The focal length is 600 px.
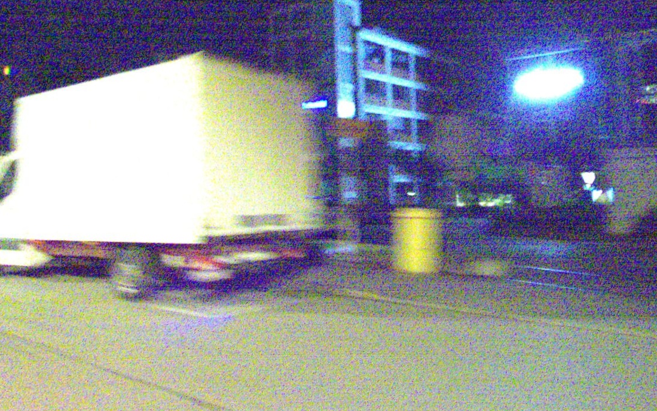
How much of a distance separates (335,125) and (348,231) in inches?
73.5

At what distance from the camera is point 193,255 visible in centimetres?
822

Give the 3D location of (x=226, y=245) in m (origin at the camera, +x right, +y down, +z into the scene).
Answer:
(-1.30, 0.49, 7.85)

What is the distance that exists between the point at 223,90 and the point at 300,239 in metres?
2.39

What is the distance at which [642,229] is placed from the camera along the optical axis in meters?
17.7

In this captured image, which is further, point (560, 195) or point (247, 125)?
point (560, 195)

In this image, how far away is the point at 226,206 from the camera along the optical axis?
762 cm

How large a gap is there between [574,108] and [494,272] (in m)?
53.4

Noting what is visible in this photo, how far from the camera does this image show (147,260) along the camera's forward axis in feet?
26.9

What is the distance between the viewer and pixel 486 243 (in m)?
19.4

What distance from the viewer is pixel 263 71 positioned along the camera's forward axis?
8.14 meters

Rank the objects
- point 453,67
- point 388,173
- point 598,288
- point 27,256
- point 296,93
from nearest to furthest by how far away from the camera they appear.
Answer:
point 296,93 → point 598,288 → point 27,256 → point 388,173 → point 453,67

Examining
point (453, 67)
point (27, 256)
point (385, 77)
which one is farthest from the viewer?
point (453, 67)

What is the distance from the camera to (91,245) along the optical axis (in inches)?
385

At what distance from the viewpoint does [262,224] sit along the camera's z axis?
26.6 feet

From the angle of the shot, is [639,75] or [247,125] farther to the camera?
[639,75]

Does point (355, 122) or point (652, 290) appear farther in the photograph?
point (355, 122)

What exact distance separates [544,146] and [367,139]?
1729 cm

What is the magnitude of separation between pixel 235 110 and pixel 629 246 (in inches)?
523

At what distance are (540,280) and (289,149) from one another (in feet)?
17.6

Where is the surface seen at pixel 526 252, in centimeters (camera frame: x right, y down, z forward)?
(543, 124, 1592)

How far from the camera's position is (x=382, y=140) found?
3366 centimetres

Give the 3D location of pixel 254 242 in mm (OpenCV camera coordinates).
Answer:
(-1058, 513, 8840)
